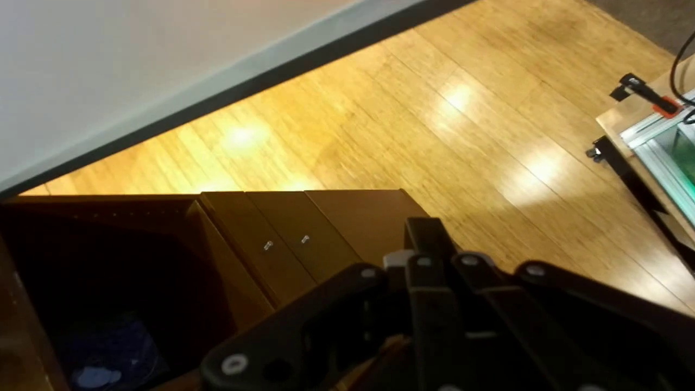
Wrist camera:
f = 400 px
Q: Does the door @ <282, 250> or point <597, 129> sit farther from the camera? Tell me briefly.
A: For the door @ <282, 250> versus point <597, 129>, the deeper object is point <597, 129>.
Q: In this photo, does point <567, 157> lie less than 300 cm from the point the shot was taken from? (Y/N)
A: Y
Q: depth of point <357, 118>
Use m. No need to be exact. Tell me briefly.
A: The z-distance from the camera to point <357, 118> is 1.91 m.
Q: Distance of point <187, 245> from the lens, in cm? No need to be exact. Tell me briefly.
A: The distance between the lens and point <187, 245> is 85 cm.
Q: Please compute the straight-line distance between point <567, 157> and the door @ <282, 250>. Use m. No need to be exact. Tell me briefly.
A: Taking depth into account, point <567, 157> and the door @ <282, 250> are 1.15 m apart.
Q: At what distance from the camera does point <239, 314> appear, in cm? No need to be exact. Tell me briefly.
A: From the viewpoint of this photo, point <239, 314> is 78 cm away.
